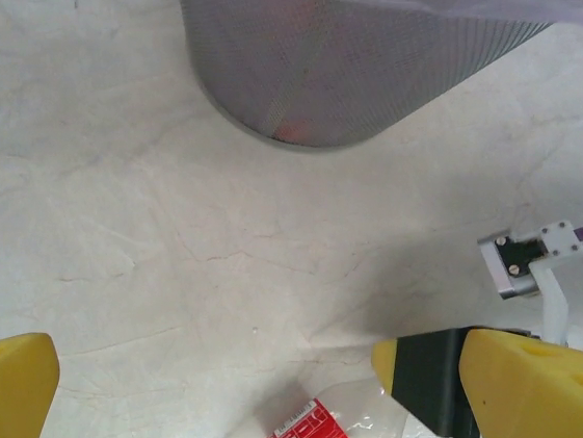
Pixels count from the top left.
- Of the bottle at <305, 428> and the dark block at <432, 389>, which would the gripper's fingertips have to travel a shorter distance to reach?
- The dark block
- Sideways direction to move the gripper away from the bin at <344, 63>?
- Left
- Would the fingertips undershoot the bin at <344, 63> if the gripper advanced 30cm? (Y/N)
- N
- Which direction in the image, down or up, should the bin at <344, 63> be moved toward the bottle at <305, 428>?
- Down
